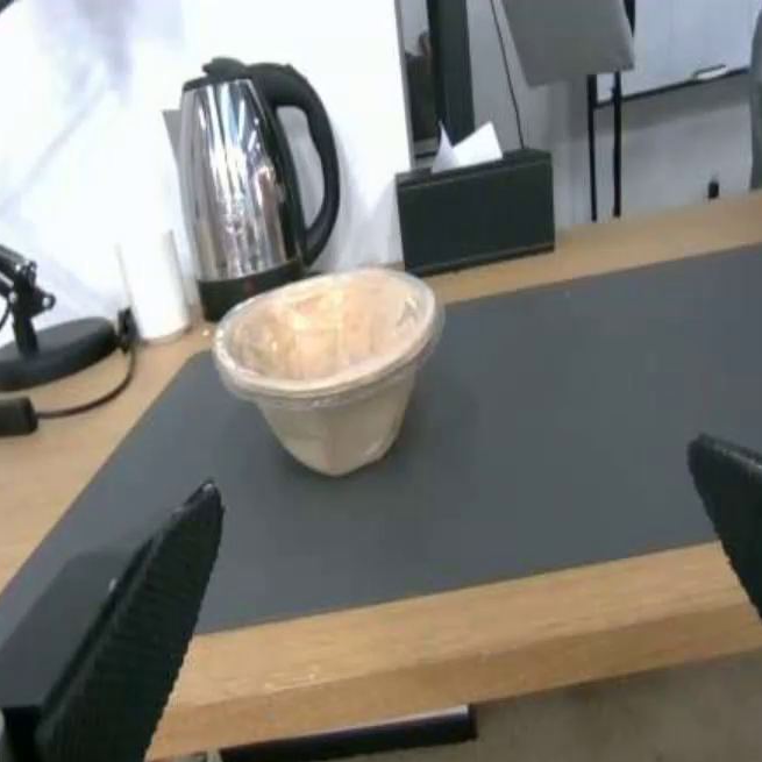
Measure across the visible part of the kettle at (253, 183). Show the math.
True span ≈ 19.9 cm
Endpoints: (182, 194), (338, 172)
Span in pixels = √((338 − 182)² + (194 − 172)²) = 158 px
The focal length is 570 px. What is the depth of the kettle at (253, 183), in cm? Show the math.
Depth = focal length × true span ÷ span in pixels = 570 × 19.9 ÷ 158 = 71.8 cm
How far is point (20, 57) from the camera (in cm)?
77.2
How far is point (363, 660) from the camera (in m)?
0.23
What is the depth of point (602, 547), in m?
0.26
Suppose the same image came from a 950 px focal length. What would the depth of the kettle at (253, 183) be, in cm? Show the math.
Depth = focal length × true span ÷ span in pixels = 950 × 19.9 ÷ 158 = 119.7 cm
